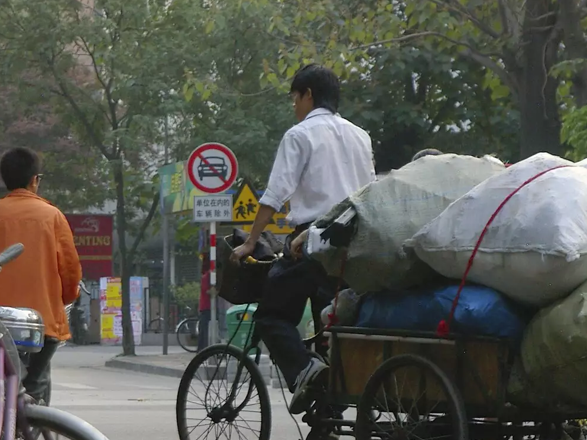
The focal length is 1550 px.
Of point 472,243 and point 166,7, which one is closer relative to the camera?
point 472,243

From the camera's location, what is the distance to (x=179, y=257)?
4509 cm

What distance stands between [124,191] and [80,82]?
463cm

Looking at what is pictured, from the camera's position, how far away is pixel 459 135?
29.5 meters

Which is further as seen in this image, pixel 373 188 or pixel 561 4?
pixel 561 4

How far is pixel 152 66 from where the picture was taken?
27.9 metres

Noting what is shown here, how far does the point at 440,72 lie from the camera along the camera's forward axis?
27.9 m

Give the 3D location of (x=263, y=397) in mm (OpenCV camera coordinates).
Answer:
(-151, 902, 7896)

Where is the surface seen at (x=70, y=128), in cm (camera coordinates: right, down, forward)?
(-527, -216, 3682)

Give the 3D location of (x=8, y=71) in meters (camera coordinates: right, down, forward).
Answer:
(-5.48, -2.85, 30.08)

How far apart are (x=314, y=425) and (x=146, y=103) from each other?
21102 mm

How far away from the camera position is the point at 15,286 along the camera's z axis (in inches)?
308

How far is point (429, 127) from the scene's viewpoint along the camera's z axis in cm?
2927

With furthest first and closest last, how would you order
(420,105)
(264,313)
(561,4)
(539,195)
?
(420,105)
(561,4)
(264,313)
(539,195)

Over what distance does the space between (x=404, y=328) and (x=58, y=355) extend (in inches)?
971

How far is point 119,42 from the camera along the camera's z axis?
2945cm

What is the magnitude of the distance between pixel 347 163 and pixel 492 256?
1.60 metres

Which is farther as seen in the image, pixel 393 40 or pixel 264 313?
pixel 393 40

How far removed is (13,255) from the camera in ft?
15.4

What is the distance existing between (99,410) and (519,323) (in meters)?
7.70

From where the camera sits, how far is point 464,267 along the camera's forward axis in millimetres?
6586

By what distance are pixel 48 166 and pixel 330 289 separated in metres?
33.1

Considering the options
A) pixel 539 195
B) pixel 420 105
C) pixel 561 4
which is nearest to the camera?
pixel 539 195
